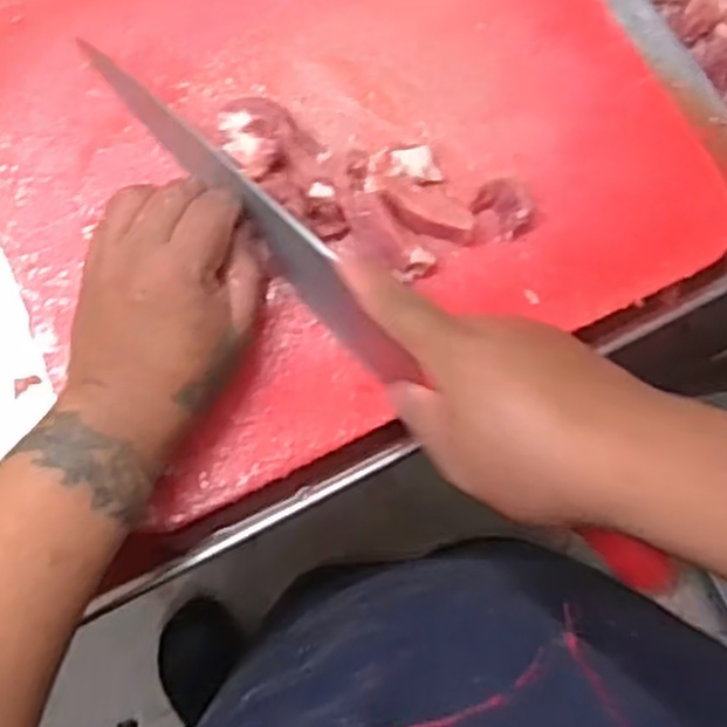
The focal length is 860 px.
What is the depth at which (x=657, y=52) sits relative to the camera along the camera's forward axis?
0.549 metres

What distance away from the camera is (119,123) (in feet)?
1.592

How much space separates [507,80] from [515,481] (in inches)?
9.80

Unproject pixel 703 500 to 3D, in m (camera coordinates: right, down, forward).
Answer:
(0.124, 0.046, 0.344)

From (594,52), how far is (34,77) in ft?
1.121

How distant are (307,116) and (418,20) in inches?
3.68

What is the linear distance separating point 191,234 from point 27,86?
0.551ft

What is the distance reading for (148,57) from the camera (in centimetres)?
49.1

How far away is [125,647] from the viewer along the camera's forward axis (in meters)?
1.298

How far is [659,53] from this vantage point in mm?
549

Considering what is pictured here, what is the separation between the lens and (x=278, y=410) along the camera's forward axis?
1.554 feet

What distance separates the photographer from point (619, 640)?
0.394 m

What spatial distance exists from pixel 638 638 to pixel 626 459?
0.082 metres

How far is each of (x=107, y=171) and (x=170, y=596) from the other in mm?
947

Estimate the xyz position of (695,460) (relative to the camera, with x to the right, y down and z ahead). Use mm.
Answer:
(123, 32, 344)

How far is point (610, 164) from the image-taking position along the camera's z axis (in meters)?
0.505

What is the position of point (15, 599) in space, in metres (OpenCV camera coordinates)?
(-0.138, 0.090, 0.357)

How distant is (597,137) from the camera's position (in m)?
0.506
